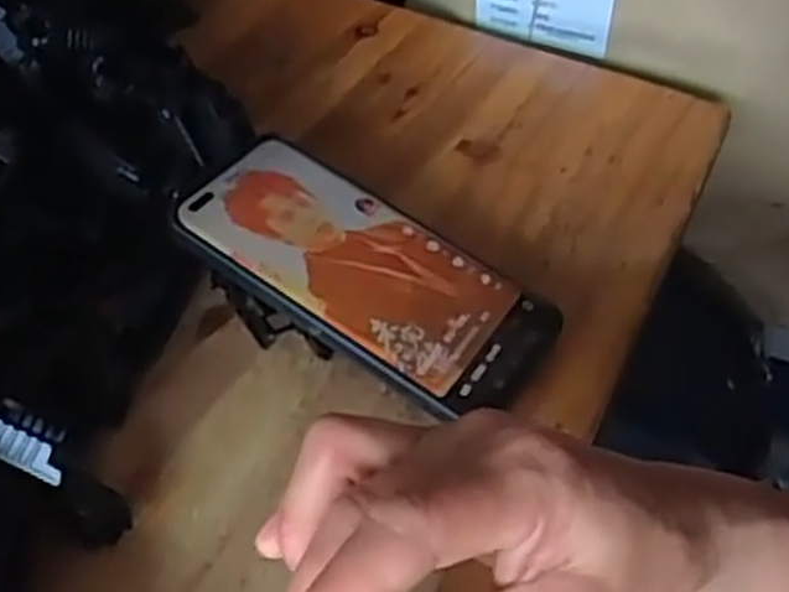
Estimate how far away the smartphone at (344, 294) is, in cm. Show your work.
Edge pixels: (205, 182), (526, 381)
Real span across the view ≈ 16.3 cm
Apparent span = √((526 − 205)² + (381 − 182)²) = 378 px
Focal length ≈ 980 px
Distance = focal length × real span / apparent span = 980 × 16.3 / 378 = 42.3 cm
